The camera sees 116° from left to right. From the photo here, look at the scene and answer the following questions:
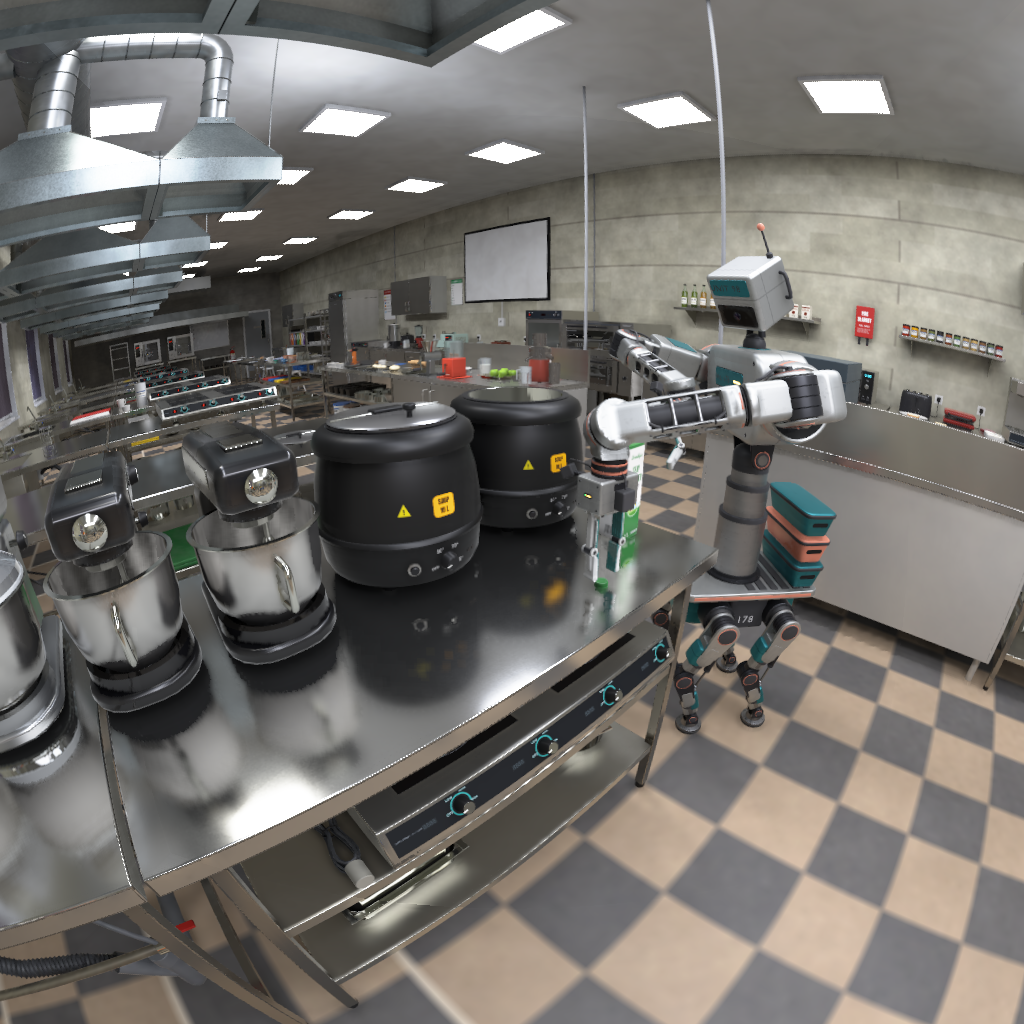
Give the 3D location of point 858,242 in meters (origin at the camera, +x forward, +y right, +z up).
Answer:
(3.361, 3.141, 2.443)

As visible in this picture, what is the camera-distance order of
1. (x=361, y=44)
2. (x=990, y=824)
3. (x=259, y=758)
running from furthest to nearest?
(x=990, y=824) → (x=361, y=44) → (x=259, y=758)

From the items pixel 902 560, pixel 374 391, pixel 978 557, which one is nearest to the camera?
pixel 978 557

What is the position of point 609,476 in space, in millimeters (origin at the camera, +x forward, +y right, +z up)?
(830, 163, 59)

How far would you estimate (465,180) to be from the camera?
5.512 m

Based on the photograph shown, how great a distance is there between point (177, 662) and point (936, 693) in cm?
261.1

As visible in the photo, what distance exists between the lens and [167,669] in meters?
0.592

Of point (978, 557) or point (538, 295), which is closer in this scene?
point (978, 557)

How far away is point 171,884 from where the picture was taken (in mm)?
356

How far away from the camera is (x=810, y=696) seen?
170.0cm

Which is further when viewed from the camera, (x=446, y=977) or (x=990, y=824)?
(x=990, y=824)

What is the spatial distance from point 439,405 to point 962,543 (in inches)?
84.09

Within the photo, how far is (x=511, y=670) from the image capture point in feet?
2.355

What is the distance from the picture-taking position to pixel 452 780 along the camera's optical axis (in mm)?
754

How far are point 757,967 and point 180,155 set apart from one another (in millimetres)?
3071

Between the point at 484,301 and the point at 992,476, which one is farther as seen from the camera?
the point at 484,301

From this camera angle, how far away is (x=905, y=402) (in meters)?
3.261

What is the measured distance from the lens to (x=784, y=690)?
5.756ft

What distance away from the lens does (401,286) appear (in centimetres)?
805.9

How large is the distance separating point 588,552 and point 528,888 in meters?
0.956

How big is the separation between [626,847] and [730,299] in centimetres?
156.4

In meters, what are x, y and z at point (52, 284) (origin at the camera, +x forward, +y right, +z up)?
(2.230, -3.220, 1.594)

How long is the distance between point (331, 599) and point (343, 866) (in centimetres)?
48.6
